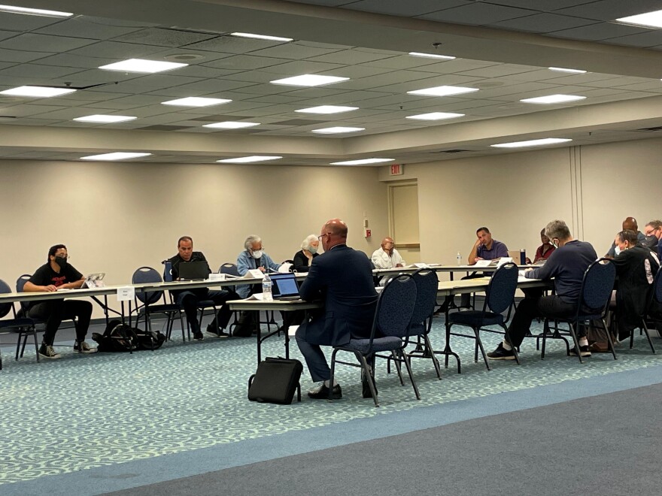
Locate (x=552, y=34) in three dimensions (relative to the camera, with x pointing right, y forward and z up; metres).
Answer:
(1.77, 7.10, 1.70)

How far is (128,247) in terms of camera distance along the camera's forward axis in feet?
50.3

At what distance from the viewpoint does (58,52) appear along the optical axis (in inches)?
294

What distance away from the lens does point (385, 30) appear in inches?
252

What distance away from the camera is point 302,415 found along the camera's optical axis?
20.2 ft

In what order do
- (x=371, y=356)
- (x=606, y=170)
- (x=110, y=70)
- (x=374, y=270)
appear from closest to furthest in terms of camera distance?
(x=371, y=356) → (x=110, y=70) → (x=374, y=270) → (x=606, y=170)

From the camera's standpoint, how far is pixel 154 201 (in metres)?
15.7

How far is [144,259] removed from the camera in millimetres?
15547

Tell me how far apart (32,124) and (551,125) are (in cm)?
723

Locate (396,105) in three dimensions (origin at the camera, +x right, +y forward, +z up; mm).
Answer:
(848, 11453, 1836)

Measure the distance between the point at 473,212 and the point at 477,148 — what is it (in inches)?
91.4

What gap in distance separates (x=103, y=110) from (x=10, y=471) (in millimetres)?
6760

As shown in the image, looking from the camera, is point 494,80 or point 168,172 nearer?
point 494,80

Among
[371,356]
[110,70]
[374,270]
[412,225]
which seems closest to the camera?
[371,356]

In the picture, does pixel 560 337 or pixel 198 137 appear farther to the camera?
pixel 198 137

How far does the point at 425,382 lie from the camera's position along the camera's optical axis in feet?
24.3

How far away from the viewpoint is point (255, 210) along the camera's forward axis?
1695cm

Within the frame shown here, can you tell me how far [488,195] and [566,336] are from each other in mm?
7398

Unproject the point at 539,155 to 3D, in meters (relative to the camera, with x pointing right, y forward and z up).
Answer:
(3.81, 16.31, 1.70)

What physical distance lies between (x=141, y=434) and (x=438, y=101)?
6.76 meters

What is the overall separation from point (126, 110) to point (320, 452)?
7.04 meters

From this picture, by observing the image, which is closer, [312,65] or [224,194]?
[312,65]

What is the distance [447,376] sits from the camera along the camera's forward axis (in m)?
7.72
